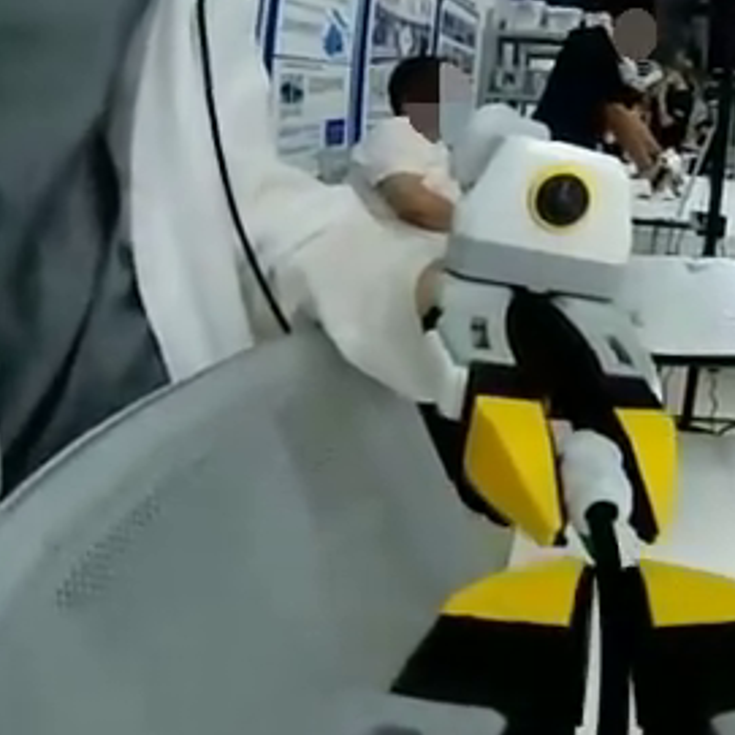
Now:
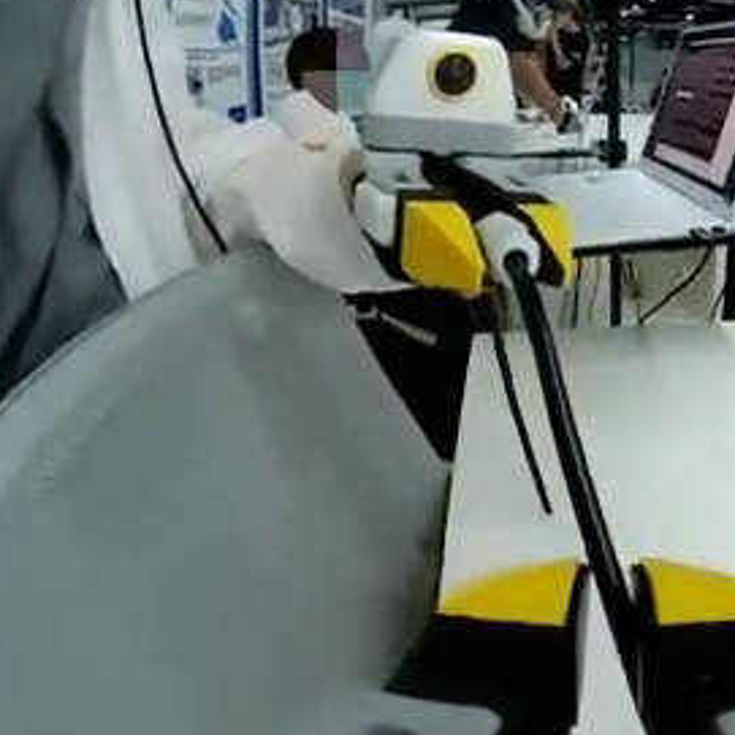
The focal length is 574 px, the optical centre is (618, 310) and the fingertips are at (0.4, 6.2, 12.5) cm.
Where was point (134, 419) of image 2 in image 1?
[161, 515]
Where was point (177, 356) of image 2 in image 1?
[217, 450]
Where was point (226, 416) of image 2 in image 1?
[266, 516]
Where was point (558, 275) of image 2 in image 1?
[651, 525]
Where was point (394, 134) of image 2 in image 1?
[482, 262]
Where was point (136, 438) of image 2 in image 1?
[163, 536]
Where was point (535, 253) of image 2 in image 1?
[627, 502]
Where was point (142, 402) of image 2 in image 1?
[172, 499]
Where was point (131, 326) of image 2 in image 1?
[167, 415]
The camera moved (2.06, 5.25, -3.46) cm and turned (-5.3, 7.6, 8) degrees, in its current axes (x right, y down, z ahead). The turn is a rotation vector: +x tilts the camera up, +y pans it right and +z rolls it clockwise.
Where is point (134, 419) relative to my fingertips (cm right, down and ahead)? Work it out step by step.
Same point in image 1: (161, 515)
Lens distortion: too large to triangulate
Depth ≈ 19.9 cm
Right of the camera ≈ -23.4 cm
Down from the camera ≈ 5.3 cm
From the fingertips = (right, down, depth) - fingertips = (-23.4, 5.3, 19.9) - (0.4, 6.2, 12.5) = (-23.8, -0.9, 7.4) cm
Would the fingertips close on that exact spot? no
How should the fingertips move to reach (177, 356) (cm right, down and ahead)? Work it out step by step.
Same point in image 1: (217, 450)
Lens distortion: too large to triangulate
Depth ≈ 23.9 cm
Right of the camera ≈ -23.6 cm
Down from the camera ≈ 2.5 cm
From the fingertips = (right, down, depth) - fingertips = (-23.6, 2.5, 23.9) - (0.4, 6.2, 12.5) = (-24.0, -3.7, 11.4) cm
Would the fingertips close on that exact spot? no
